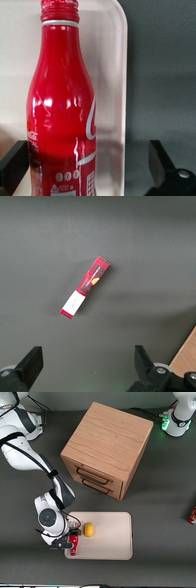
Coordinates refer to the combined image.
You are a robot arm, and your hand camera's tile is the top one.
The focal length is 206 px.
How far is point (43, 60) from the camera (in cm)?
13.8
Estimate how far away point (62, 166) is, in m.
0.131
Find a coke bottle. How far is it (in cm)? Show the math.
Position in the image: (62, 105)
Edge pixels: (27, 99), (94, 98)
Size in the image = sqrt((94 - 27)^2 + (99 - 98)^2) = 67 px
True size: about 4.6 cm
Depth = focal length * true size / size in the image = 206 * 4.6 / 67 = 14.1 cm
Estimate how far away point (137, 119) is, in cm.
18.6
